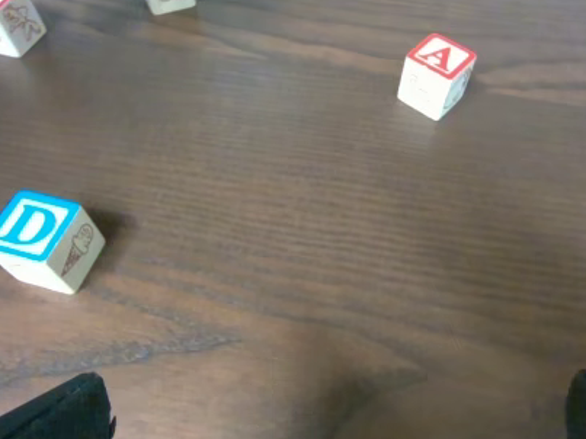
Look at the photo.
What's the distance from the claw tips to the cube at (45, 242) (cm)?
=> 15.2
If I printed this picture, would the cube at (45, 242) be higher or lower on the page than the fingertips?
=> higher
